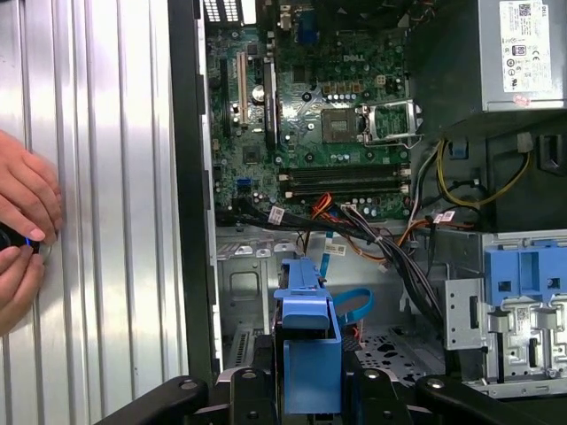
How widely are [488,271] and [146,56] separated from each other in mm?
451

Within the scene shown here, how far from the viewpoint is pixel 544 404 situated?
300mm

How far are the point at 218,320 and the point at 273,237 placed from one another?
0.552 ft

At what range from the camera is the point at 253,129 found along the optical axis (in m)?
0.43

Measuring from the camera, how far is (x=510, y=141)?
40.5 cm

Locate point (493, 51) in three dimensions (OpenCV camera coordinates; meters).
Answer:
(0.183, -0.142, 0.300)

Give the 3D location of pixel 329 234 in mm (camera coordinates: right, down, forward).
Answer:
(53, 20, 391)

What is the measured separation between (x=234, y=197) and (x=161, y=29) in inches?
9.22

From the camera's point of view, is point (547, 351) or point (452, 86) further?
point (452, 86)

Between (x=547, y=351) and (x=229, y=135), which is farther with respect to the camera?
(x=229, y=135)

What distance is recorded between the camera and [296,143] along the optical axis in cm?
43.4

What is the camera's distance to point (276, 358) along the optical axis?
13.4 cm

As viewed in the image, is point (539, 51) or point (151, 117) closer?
point (539, 51)

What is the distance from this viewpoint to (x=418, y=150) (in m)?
0.45

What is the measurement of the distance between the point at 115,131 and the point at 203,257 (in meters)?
0.26

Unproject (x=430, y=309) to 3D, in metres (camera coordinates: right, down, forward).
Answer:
(0.141, 0.088, 0.331)

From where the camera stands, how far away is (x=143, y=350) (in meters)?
0.45

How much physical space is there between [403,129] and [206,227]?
289 millimetres

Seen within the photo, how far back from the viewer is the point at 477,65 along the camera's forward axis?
11.95 inches

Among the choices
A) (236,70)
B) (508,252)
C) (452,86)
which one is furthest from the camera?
(236,70)

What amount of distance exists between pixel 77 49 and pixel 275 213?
0.33 metres

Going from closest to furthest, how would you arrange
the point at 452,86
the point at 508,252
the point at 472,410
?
the point at 472,410, the point at 508,252, the point at 452,86

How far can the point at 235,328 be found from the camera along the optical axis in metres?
0.45
